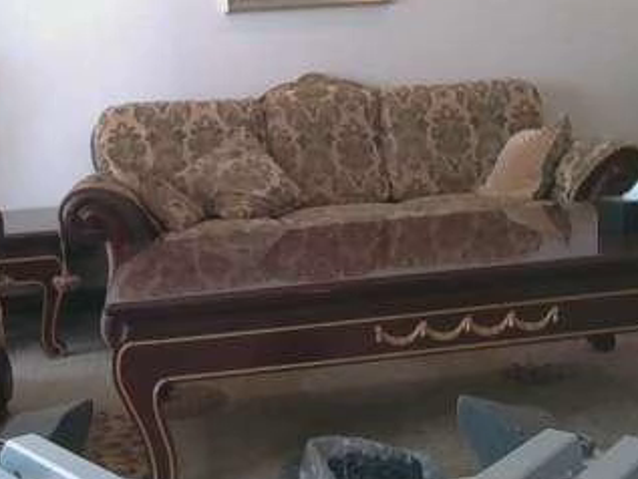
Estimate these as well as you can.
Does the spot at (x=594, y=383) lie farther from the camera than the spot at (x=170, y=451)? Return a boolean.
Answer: true
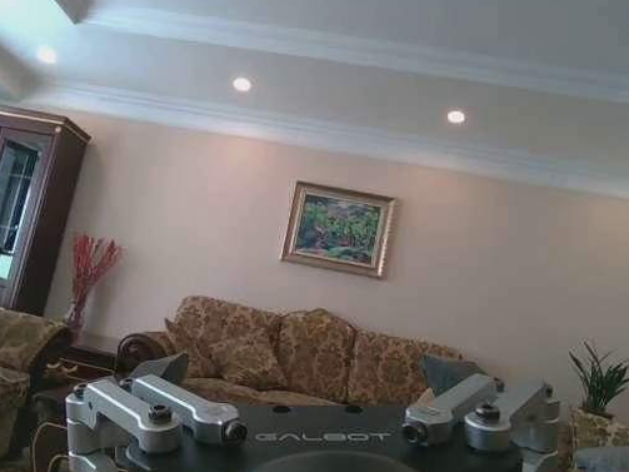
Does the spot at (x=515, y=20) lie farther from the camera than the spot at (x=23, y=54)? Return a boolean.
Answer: false
